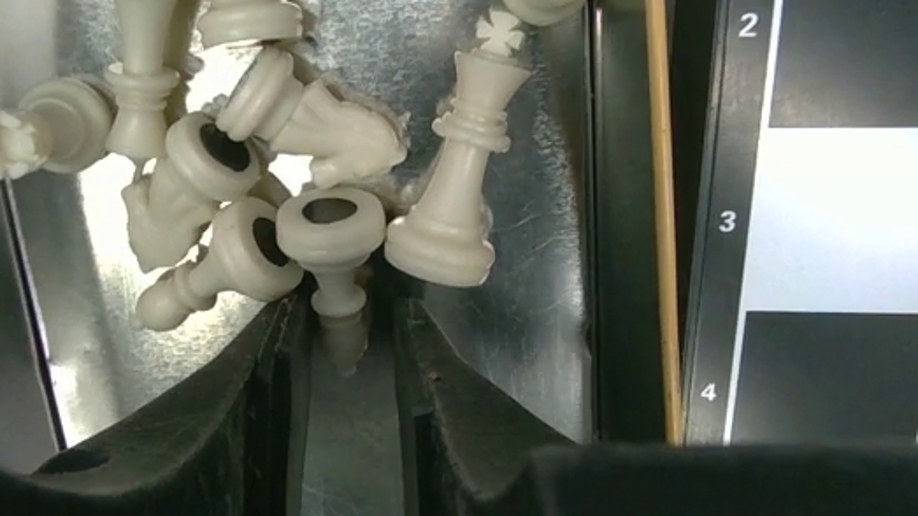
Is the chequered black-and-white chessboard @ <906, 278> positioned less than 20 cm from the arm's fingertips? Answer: yes
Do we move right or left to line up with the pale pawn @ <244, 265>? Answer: I'm going with left.
